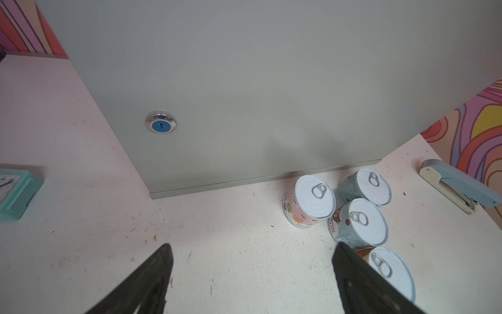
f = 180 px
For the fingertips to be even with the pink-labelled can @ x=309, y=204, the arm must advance 16 centimetres.
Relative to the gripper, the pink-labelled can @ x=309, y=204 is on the right.
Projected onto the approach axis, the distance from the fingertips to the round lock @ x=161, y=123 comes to 10 centimetres.
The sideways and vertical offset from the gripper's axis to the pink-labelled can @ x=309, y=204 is 10 centimetres to the right and 11 centimetres down.
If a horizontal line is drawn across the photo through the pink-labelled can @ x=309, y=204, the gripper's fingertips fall below it.
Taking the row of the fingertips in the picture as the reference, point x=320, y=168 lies above it.
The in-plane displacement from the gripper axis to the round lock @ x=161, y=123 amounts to 9 centimetres to the left and 4 centimetres up.
